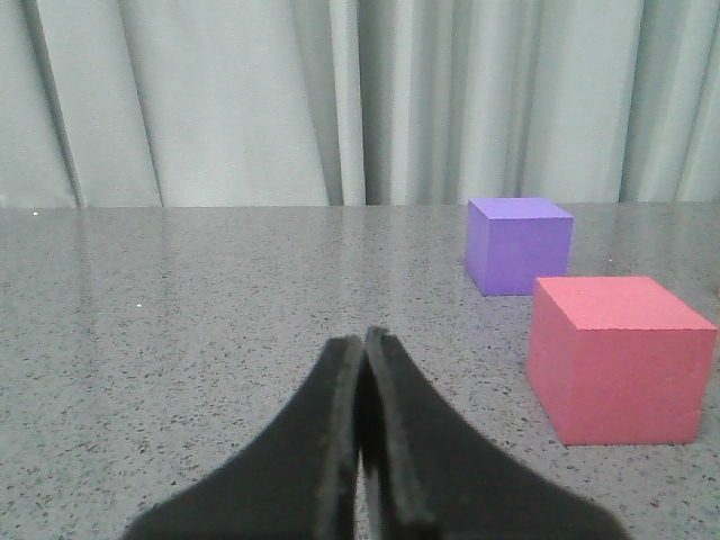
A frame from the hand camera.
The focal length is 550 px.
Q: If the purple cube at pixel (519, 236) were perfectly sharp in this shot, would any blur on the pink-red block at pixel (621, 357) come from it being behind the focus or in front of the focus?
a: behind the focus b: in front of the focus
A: b
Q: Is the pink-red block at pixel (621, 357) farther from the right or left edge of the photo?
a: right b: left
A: b
